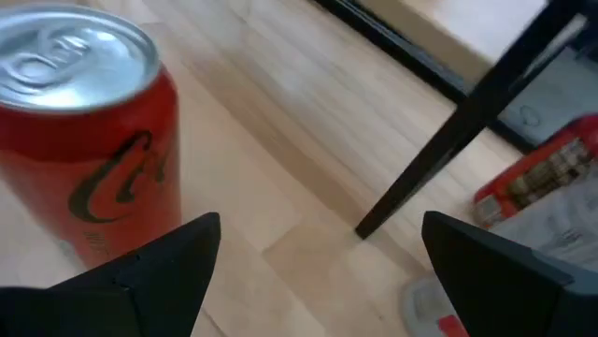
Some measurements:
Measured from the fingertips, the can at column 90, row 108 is 8.0 cm away.
